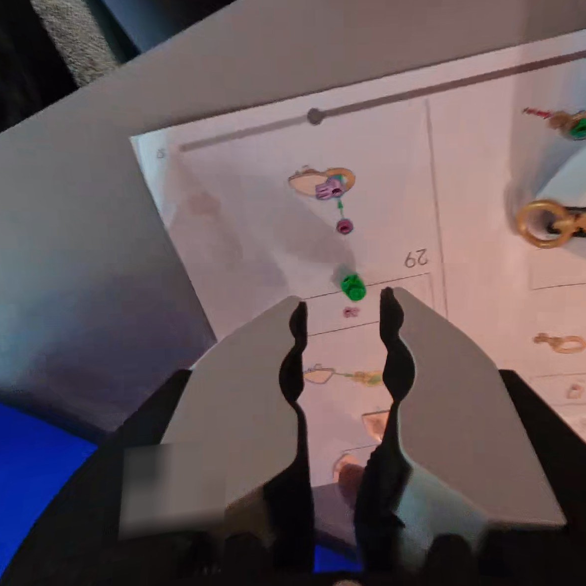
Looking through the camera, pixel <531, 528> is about two inches away.
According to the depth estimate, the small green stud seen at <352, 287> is six inches from the camera.
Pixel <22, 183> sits six inches from the camera.
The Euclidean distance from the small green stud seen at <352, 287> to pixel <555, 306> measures three inches.
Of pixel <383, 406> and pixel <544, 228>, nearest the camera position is pixel <544, 228>.
